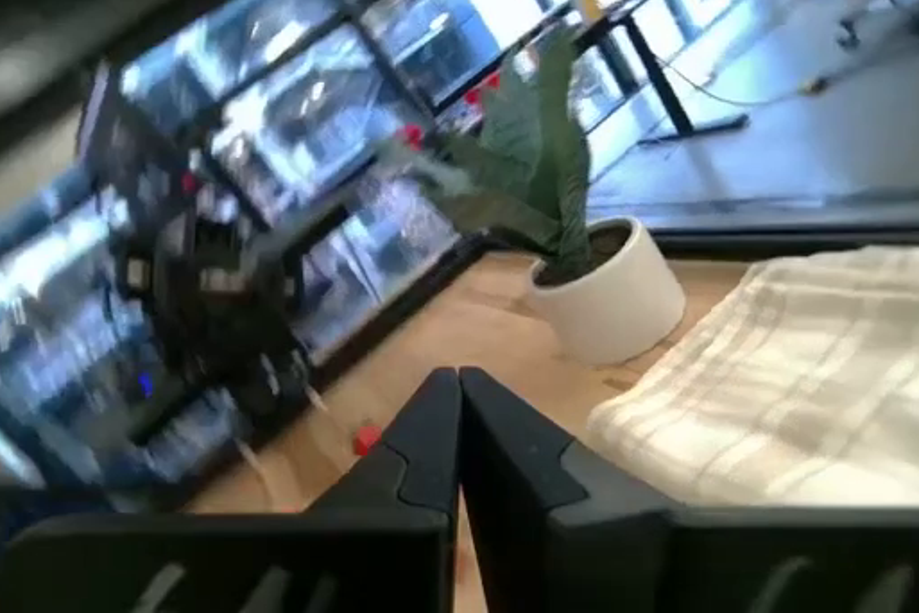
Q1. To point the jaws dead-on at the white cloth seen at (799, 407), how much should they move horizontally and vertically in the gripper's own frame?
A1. right 17.2 cm; down 8.9 cm

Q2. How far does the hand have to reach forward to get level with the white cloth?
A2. 13.9 cm

